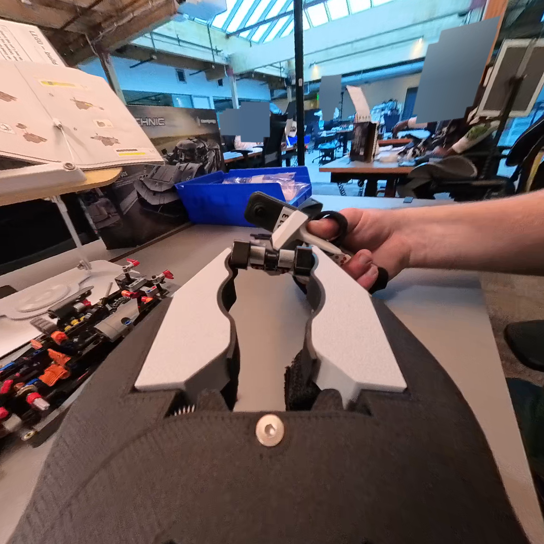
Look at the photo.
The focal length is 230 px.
**Question:** Give me the direct distance from the blue bin seen at [223, 203] to the grey counter seen at [441, 338].
A. 89.0 cm
B. 25.3 cm
C. 47.5 cm
**Answer:** C.

**Question:** Report the point-to-point distance between point [399, 358] and the open instruction booklet seen at [73, 118].
A. 164.0 cm
B. 26.8 cm
C. 89.6 cm
D. 49.0 cm
**Answer:** D.

**Question:** Which sits closer to the camera, the open instruction booklet seen at [73, 118] or the grey counter seen at [441, 338], in this frame?
A. the grey counter
B. the open instruction booklet
**Answer:** A.

**Question:** Guess how far point [399, 358] is from the lens.
A. 6.8 cm
B. 14.9 cm
**Answer:** A.

**Question:** Is point [452, 329] farther from the camera than the blue bin seen at [223, 203]?
A. No
B. Yes
**Answer:** A.

**Question:** Let me check the distance from point [22, 420] to point [207, 167].
A. 64.0 cm
B. 598.8 cm
C. 134.8 cm
D. 284.1 cm
**Answer:** A.

